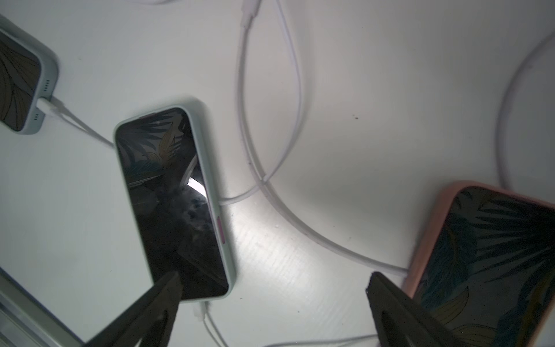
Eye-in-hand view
How far does the phone at [160, 148] sit to either side of the jaws? Use centimetres. Use a full sentence.
Measured left/right from the fingertips, the phone at [160, 148] sits 9.1 centimeters to the left.
How much more forward travel do the fingers need to be level with the phone at [160, 148]? Use centimetres. Use a full sentence.
Measured along the approach axis, the fingertips are short of the phone at [160, 148] by 8.3 centimeters.
